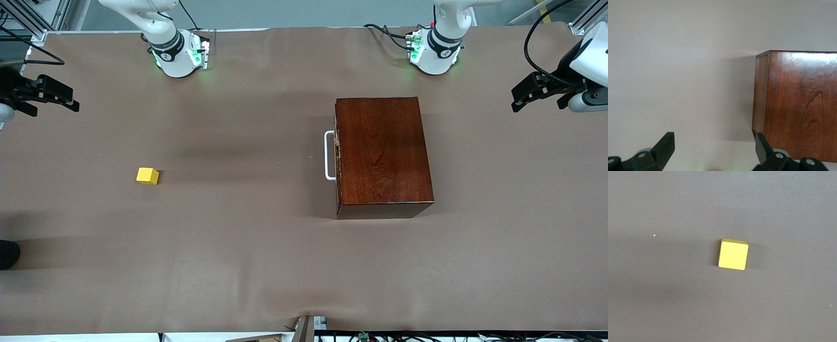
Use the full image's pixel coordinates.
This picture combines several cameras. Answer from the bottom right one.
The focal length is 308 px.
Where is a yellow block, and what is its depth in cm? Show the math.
Pixel: (734, 254)
Endpoints: (718, 252), (747, 256)
Size in the image = √((747 − 718)² + (256 − 252)²) = 29 px
Physical size ≈ 5.4 cm
Distance = focal length × physical size / size in the image = 308 × 5.4 / 29 = 57.4 cm
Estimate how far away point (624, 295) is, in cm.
65.6
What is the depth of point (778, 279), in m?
0.62
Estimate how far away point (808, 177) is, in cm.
57.1
